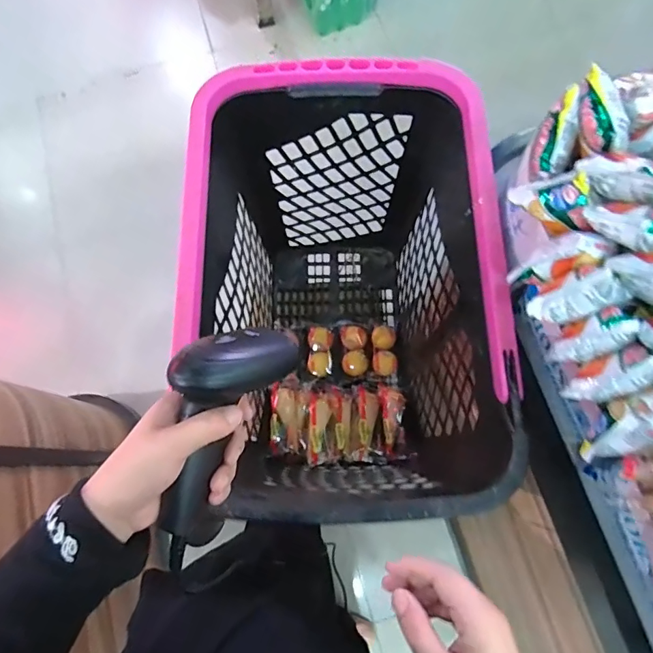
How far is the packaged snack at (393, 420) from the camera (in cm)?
86.0
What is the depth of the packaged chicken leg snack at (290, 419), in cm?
85.4
